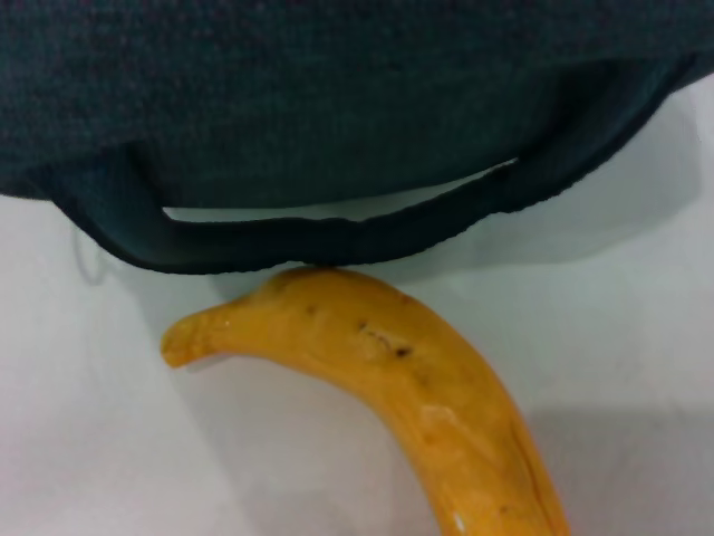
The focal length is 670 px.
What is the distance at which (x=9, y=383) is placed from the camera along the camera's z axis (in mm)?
232

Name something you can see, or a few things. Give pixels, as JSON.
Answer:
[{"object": "banana", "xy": [413, 370]}, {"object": "bag handle", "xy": [336, 239]}]

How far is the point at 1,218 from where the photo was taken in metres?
0.24

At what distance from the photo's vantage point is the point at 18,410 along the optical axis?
0.748 feet

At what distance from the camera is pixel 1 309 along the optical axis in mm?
240
